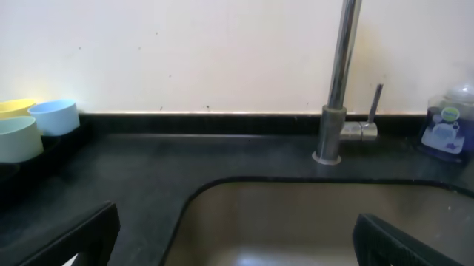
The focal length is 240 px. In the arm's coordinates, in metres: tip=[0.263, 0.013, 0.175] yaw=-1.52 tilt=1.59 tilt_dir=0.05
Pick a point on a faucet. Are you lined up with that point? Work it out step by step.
Faucet: pixel (341, 81)
Where the gripper would land if it went straight down: below the picture
Offset right in the picture ≈ 0.154 m
Offset up in the picture ≈ 0.293 m
Picture right, in the arm's axes = (cos(yaw), sin(yaw)) = (cos(-1.52), sin(-1.52)) = (0.051, -0.999)
Picture up, in the arm's axes = (-sin(yaw), cos(yaw)) = (0.999, 0.051)
Move = offset right × picture right + offset up × picture up = 0.154 × (0.051, -0.999) + 0.293 × (0.999, 0.051) = (0.301, -0.139) m
Target = tip + move = (0.263, 0.013) + (0.301, -0.139) = (0.564, -0.126) m
Length of the move = √(0.301² + (-0.139)²) = 0.332 m
Lined up (within 0.02 m)? 0.332 ≥ 0.02, so no
